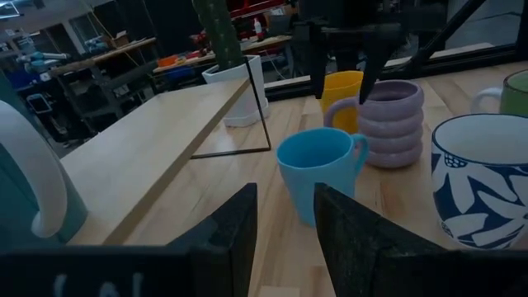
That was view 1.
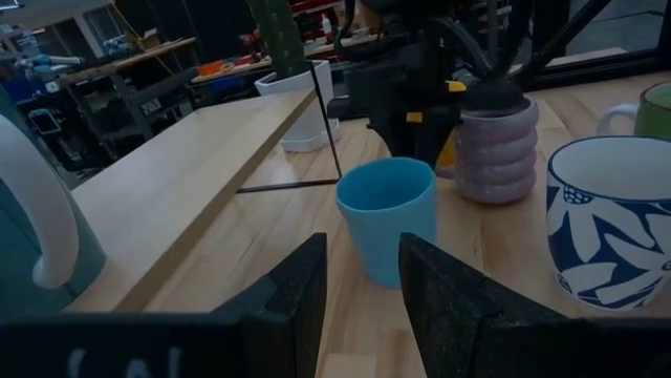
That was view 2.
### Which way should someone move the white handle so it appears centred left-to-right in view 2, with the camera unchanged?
right

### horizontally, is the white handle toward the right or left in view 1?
left

